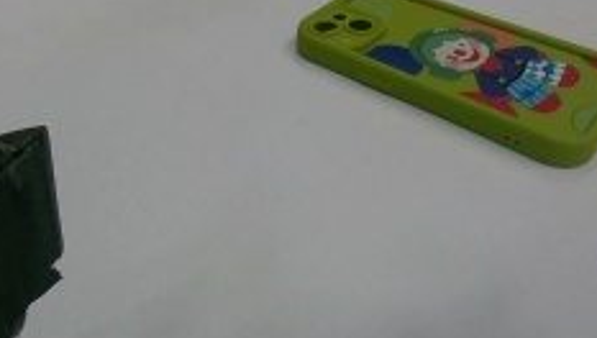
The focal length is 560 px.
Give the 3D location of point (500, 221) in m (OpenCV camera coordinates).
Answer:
(0.075, 0.019, 0.210)

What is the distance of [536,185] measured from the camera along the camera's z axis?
0.733 feet

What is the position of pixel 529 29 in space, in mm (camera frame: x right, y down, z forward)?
(117, -71, 282)

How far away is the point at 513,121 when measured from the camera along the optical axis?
0.234 metres

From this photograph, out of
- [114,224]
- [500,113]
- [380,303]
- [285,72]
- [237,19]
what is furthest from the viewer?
[237,19]

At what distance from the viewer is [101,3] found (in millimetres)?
334

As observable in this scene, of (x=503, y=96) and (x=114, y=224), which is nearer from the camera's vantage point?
(x=114, y=224)

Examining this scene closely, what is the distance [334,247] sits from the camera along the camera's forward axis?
203 millimetres

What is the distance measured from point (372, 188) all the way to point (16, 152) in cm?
16.2

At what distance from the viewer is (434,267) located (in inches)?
7.75

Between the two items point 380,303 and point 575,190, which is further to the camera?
point 575,190

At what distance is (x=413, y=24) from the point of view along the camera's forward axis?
0.291m

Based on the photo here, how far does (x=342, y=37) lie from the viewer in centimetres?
28.0

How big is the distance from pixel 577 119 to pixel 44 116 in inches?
9.36

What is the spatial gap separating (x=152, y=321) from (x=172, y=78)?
0.136m

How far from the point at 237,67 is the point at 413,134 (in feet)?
0.319

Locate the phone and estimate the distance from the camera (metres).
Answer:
(467, 70), 0.260 metres

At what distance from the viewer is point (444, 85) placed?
0.825 ft
